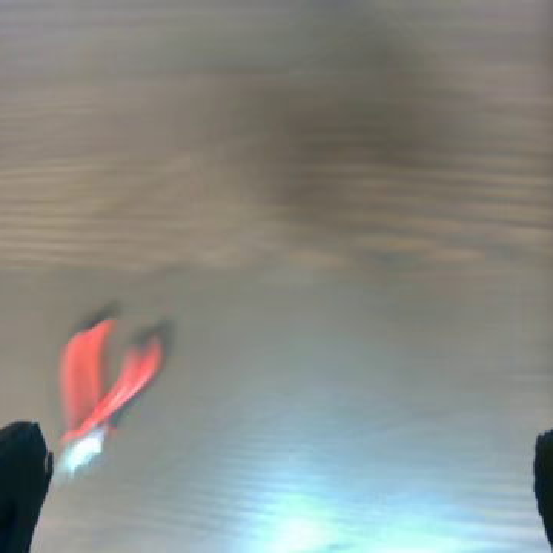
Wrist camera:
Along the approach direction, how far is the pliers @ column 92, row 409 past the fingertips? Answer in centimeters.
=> 19.9 cm
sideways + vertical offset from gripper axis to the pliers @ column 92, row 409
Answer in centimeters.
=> 13.9 cm to the left, 16.2 cm down
